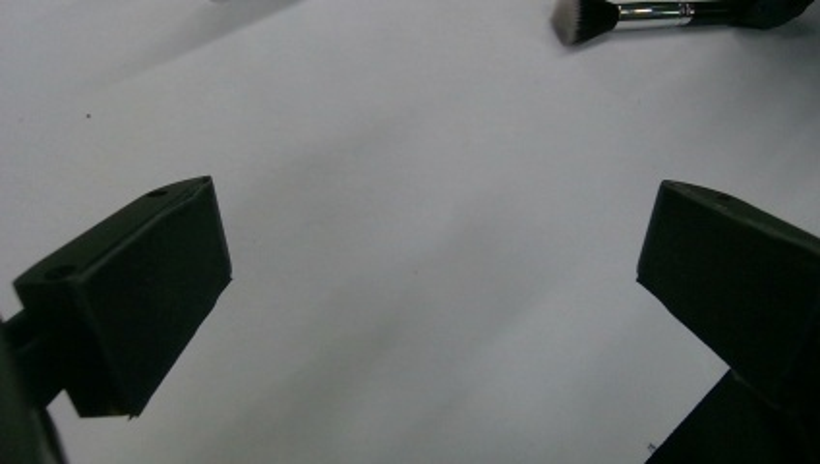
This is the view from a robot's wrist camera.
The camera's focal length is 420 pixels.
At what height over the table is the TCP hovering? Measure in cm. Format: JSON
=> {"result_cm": 6.5}
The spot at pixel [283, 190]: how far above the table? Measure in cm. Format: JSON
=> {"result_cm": 0.0}
